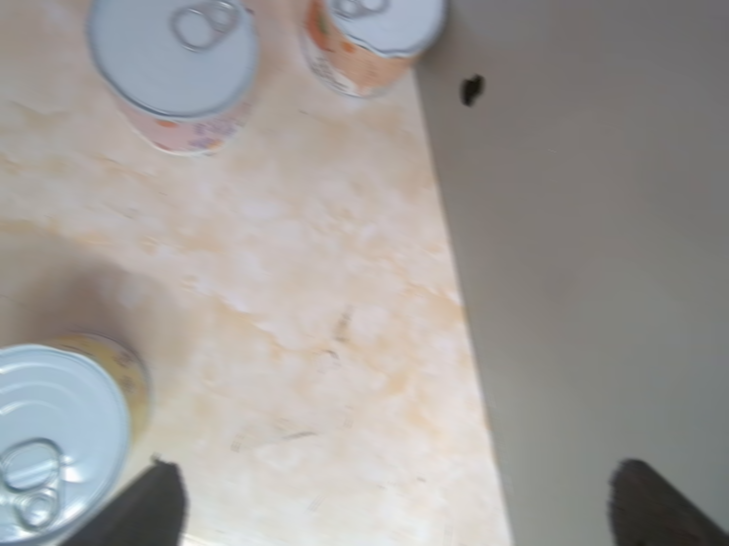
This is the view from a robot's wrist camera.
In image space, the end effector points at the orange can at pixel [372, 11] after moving up.
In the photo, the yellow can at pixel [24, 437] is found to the left of the gripper.
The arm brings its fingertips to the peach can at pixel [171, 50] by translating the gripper 4.1 in to the left, 2.5 in up and 6.7 in forward.
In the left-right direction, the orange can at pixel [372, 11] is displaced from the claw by 0.3 in to the left.
